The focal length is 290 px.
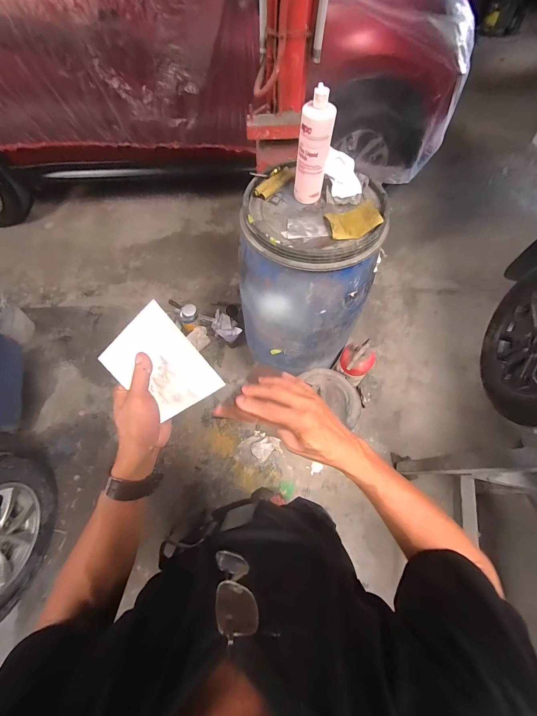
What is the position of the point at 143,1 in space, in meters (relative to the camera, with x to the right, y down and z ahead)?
(-0.534, -1.525, 1.224)

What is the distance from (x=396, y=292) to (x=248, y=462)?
4.379 ft

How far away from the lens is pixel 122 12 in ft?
4.11

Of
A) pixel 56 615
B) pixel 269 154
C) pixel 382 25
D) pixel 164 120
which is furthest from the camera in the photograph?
pixel 164 120

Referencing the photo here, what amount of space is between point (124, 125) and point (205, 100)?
50.4cm

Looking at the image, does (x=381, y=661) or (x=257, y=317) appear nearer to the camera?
(x=381, y=661)

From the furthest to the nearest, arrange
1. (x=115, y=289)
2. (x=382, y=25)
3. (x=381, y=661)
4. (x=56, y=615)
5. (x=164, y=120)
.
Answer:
1. (x=115, y=289)
2. (x=164, y=120)
3. (x=382, y=25)
4. (x=56, y=615)
5. (x=381, y=661)

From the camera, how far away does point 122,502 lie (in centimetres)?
35.3

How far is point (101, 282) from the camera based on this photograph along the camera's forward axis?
6.405 feet

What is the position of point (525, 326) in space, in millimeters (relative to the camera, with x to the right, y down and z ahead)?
(1197, -145, 1332)

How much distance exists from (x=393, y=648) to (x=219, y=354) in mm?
1562

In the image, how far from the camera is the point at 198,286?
1.92 metres

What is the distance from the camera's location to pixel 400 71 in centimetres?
147.2

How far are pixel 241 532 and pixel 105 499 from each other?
18.1cm

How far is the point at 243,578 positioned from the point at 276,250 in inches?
26.67

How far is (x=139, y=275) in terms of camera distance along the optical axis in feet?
6.69

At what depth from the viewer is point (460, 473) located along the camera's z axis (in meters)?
0.98

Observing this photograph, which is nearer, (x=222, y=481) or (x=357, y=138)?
(x=222, y=481)

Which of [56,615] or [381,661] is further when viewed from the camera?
[56,615]

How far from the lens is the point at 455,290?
1.86 metres

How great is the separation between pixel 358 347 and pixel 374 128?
57.55 inches

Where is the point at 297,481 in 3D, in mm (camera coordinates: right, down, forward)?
(143, 613, 1422)

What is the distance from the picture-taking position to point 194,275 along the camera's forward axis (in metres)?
2.10
